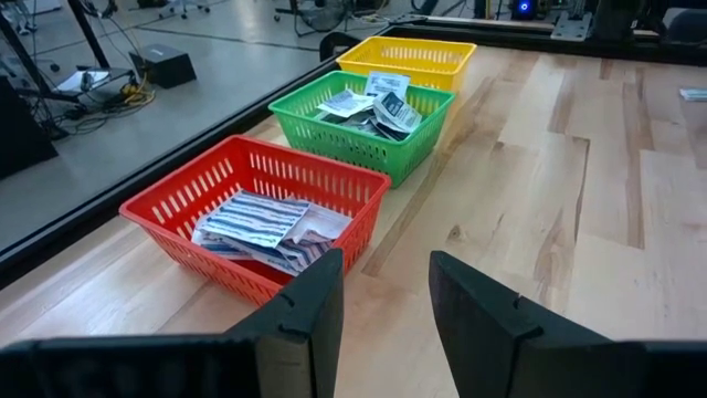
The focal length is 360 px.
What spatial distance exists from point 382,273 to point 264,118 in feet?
0.939

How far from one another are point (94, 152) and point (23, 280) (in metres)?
2.259

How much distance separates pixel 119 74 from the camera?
2704 millimetres

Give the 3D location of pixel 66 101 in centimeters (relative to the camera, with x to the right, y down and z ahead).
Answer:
(-202.4, -70.5, 246.9)

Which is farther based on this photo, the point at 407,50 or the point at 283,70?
the point at 283,70

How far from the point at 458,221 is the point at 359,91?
0.197m

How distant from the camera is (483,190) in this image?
12.81 inches

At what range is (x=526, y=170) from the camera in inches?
13.61

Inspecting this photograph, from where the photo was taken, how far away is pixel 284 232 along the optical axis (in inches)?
9.71

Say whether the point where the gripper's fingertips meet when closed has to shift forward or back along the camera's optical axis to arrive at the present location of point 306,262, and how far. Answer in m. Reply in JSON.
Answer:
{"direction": "forward", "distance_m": 0.128}

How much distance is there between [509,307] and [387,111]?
0.947 feet

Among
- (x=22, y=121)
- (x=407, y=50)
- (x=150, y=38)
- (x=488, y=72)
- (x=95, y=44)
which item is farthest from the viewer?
(x=150, y=38)

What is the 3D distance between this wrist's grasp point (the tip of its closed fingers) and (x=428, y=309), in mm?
140

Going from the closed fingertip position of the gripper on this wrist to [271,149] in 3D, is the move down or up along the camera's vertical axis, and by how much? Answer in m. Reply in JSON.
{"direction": "up", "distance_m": 0.062}

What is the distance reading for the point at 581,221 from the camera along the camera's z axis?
28.8 centimetres

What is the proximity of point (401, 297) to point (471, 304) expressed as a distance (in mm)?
172

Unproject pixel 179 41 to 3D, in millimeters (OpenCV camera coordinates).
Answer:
(-1902, -1725, 3808)

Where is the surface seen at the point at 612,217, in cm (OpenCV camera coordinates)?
(21.0, 1.2, 29.0)

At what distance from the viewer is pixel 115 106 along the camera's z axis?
2.586 m

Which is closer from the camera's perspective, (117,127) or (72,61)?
(117,127)

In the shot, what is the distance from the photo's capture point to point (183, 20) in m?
4.396

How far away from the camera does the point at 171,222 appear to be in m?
0.267

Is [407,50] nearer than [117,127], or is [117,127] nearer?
[407,50]

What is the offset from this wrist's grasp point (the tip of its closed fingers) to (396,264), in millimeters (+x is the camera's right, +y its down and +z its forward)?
(19, 27, 155)

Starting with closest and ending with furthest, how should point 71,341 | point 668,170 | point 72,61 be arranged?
point 71,341 → point 668,170 → point 72,61

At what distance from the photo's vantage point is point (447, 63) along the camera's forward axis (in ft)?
1.592

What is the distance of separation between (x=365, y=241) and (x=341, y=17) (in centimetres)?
383.4
